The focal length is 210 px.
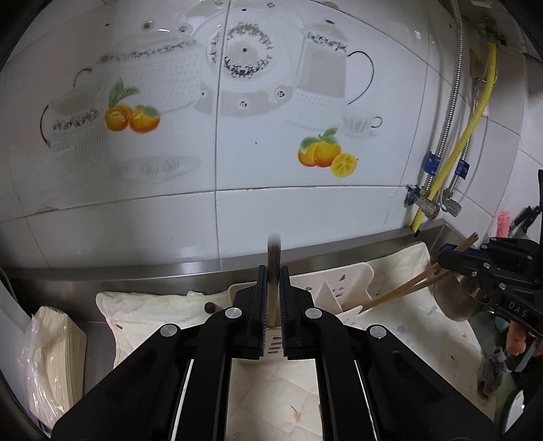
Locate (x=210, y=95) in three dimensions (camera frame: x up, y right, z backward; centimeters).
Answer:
(12.5, -6.4, -17.8)

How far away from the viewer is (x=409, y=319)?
34.0 centimetres

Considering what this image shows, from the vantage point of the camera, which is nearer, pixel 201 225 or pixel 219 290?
pixel 201 225

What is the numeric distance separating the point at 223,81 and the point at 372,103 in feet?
0.652

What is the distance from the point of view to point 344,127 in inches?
9.69

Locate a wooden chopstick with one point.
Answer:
(274, 248)

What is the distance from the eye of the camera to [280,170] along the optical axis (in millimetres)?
255

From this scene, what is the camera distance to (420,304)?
1.218 feet

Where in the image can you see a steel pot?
(454,299)

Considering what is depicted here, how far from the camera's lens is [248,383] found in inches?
9.28

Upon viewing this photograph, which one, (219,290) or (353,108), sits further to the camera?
(219,290)

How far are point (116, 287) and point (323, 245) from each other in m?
0.343

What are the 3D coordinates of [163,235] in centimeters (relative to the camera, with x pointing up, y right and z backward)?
(-2.2, -14.6, -24.9)

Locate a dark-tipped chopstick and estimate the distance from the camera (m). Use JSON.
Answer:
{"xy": [400, 293], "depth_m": 0.212}

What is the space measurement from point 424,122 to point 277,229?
33.5 cm

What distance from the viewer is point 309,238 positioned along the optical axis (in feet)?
1.119

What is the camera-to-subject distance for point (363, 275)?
0.276 metres

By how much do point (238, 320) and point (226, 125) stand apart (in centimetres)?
19.1

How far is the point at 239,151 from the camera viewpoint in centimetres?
22.4

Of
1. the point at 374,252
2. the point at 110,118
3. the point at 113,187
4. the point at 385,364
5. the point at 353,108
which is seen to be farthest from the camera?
the point at 374,252

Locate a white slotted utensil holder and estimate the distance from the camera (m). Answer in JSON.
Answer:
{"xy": [342, 282], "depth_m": 0.282}
